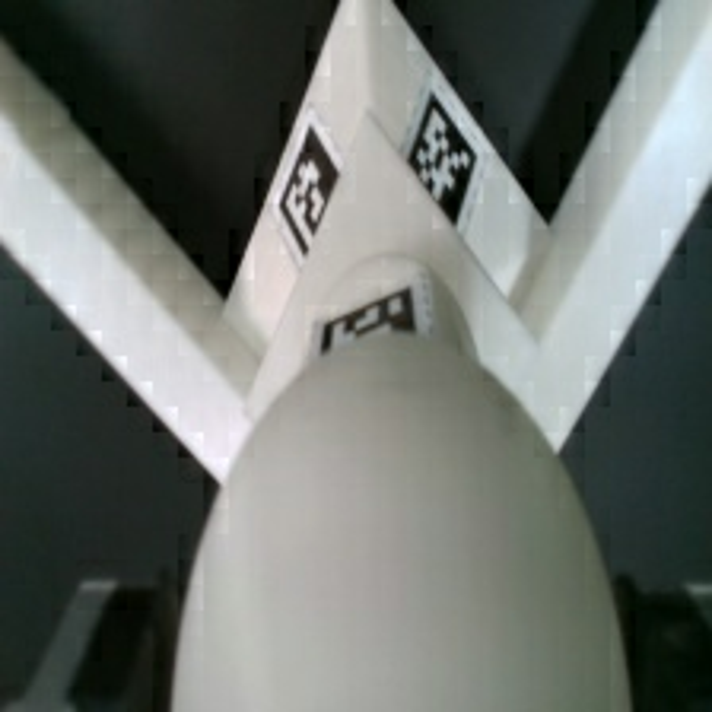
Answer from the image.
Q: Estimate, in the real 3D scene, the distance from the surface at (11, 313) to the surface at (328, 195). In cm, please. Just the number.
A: 13.1
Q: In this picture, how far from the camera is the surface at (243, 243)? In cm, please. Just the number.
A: 18.9
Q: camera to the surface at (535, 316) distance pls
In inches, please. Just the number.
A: 6.7
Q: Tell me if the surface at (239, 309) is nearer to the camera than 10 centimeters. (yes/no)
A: no
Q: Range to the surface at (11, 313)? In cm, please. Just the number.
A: 19.7
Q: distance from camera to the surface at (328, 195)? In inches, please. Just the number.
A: 6.6
